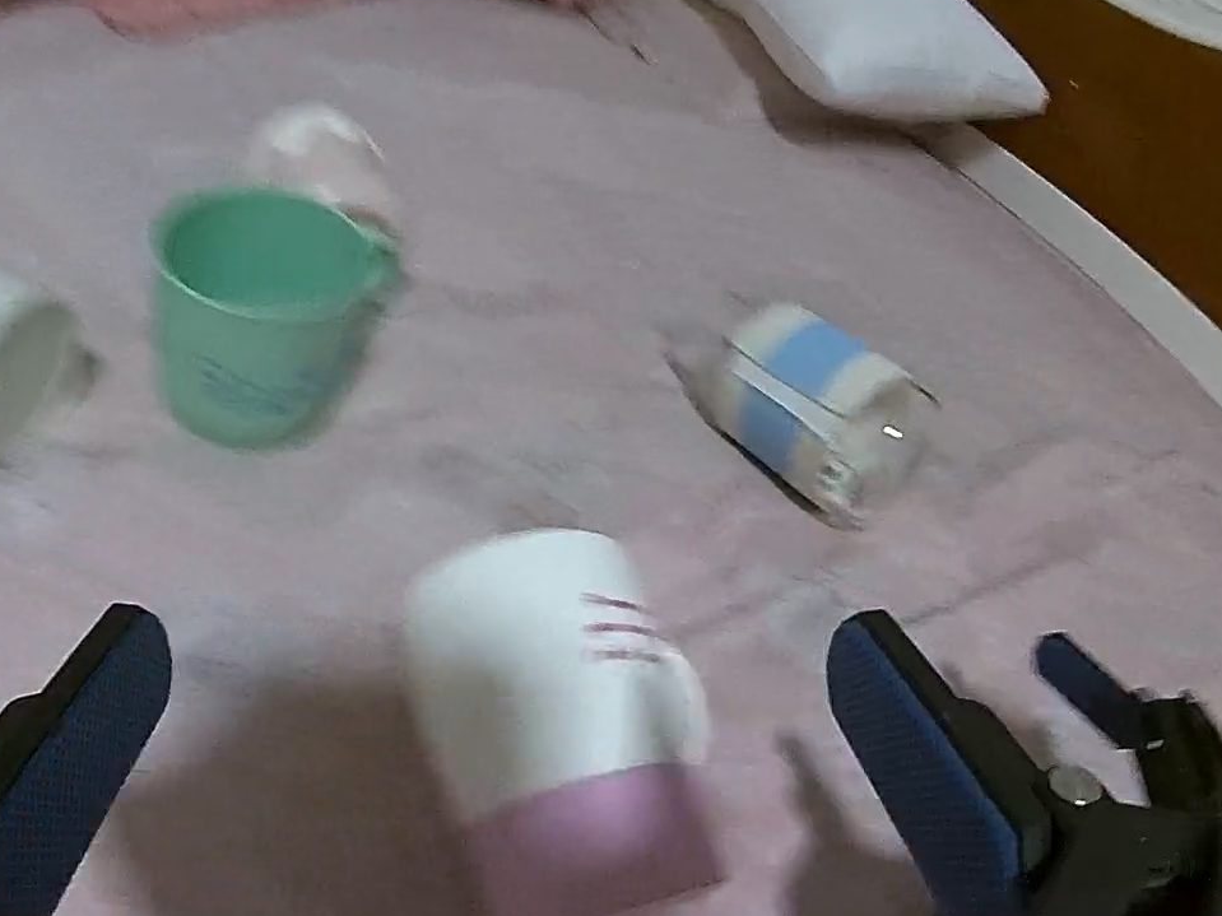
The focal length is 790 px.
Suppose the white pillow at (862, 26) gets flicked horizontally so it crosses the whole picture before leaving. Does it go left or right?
left
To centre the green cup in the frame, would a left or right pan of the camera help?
left
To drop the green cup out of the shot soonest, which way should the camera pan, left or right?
right
